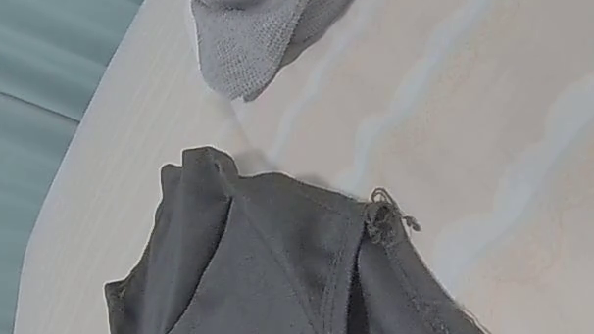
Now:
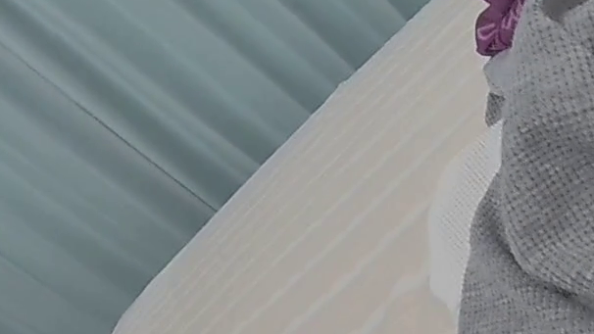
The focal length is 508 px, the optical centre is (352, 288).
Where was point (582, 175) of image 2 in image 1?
out of view
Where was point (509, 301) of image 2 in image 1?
[210, 27]
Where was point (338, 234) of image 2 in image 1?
[159, 71]
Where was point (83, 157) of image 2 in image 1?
out of view
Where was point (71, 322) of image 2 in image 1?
out of view
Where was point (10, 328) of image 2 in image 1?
out of view
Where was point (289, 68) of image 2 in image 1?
out of view
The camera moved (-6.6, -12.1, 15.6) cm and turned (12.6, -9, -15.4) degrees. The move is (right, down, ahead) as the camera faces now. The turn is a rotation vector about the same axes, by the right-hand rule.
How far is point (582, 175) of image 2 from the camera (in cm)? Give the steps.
Match in image 1: out of view, so can't triangulate
Depth ~ 16.3 cm
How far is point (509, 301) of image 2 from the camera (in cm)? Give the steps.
Match in image 1: (210, 27)
Lens distortion: too large to triangulate
Depth ~ 20.0 cm
